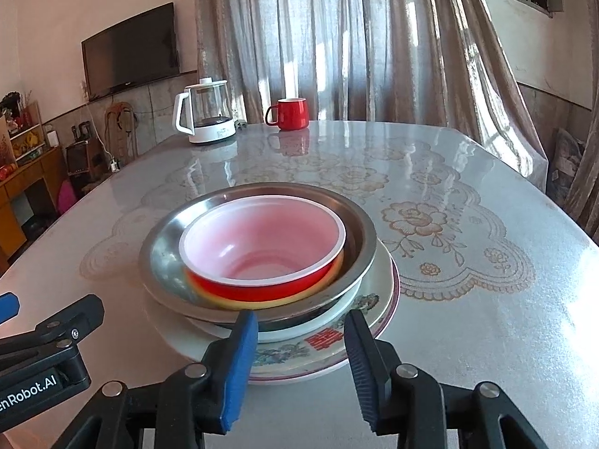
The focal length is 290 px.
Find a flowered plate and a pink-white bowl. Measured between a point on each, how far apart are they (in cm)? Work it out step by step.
Flowered plate: pixel (318, 353), depth ≈ 15.6 cm
Pink-white bowl: pixel (258, 240), depth ≈ 24.3 cm
Difference in the image plane ≈ 8.0 cm
Depth difference = 24.3 - 15.6 = 8.7 cm
Total distance = √(difference in the image plane² + depth difference²) = √(8.0² + 8.7²) = 11.8 cm
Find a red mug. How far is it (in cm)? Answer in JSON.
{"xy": [292, 112], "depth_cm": 71.9}
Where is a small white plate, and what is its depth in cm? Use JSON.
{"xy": [300, 330], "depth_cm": 16.2}
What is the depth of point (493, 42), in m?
1.16
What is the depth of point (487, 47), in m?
1.21
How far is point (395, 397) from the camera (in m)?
0.07
